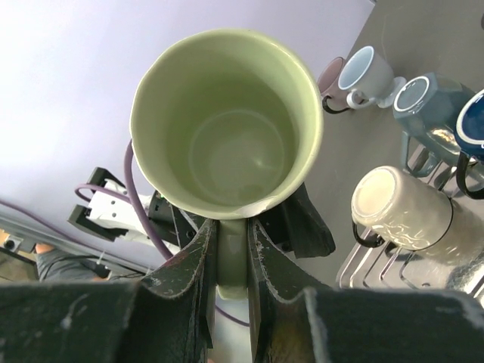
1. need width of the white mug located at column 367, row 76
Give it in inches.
Something like 4.5 inches.
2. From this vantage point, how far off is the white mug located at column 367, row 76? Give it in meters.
It's 0.508 meters away.
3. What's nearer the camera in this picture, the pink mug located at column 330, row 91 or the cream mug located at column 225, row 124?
It looks like the cream mug is nearer.
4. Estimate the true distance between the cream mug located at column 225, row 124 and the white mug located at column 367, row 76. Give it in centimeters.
The distance is about 43.1 centimeters.
